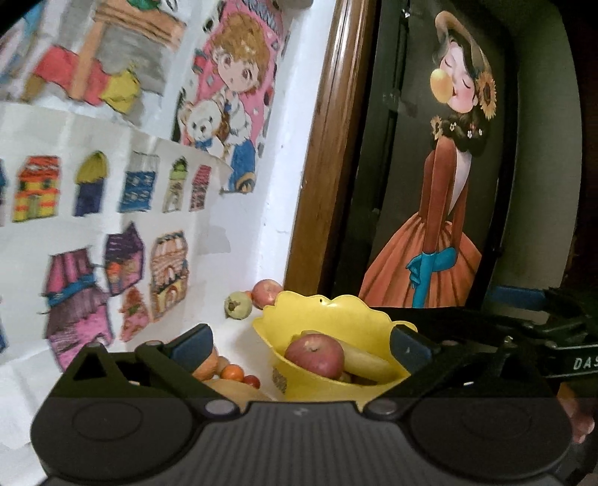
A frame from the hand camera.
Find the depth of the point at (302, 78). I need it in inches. roughly 20.6 in
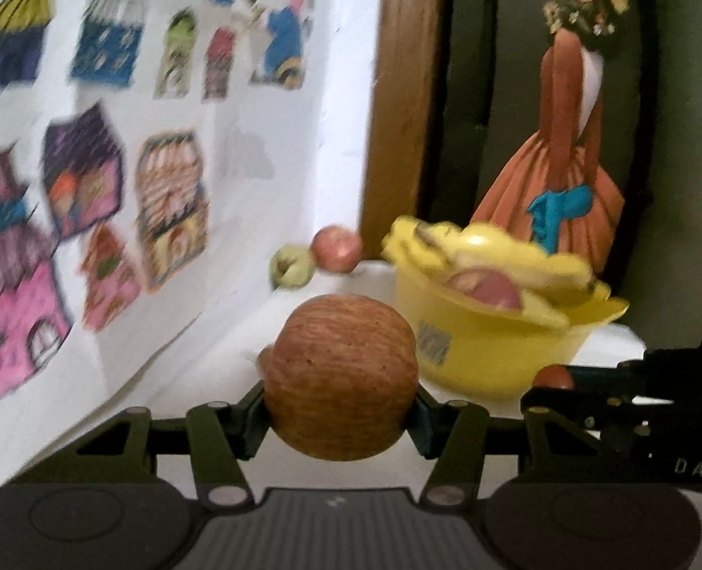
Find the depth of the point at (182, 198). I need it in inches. roughly 9.5 in
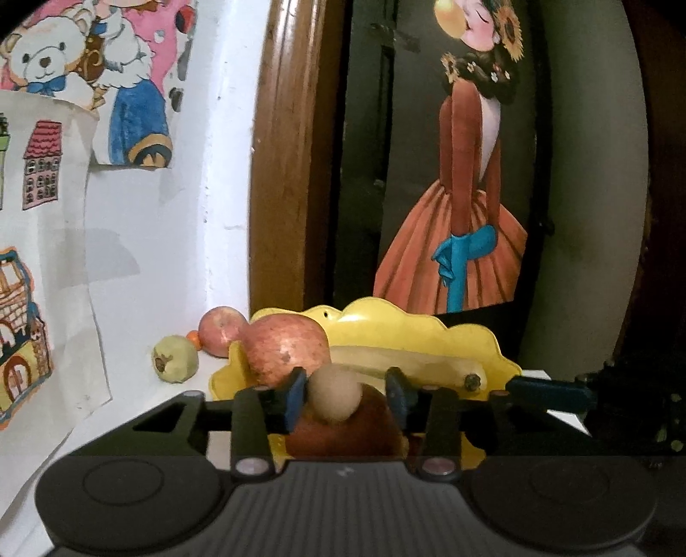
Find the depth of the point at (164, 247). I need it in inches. roughly 12.4 in
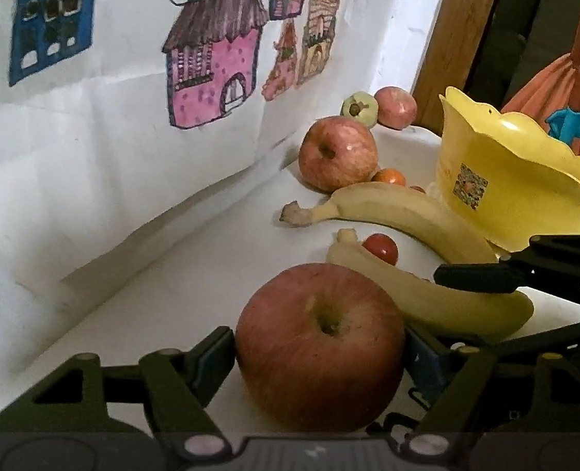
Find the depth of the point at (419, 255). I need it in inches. roughly 11.1 in
